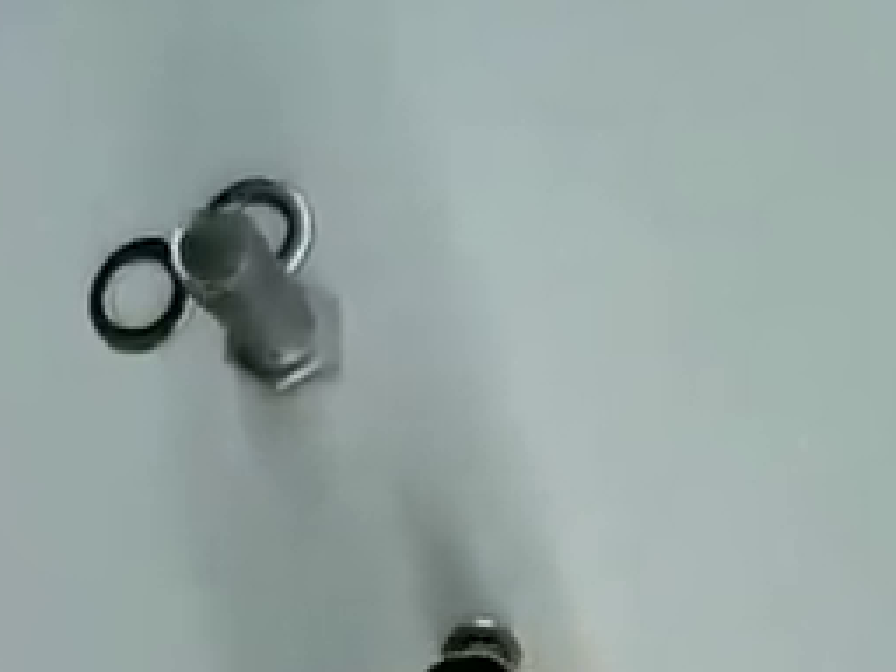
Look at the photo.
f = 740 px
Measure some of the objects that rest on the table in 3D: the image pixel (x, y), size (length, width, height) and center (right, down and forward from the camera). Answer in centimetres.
silver metal bolt: [285, 330]; [2.9, 2.2, 6.9]; [-4.1, -0.6, 17.3] cm

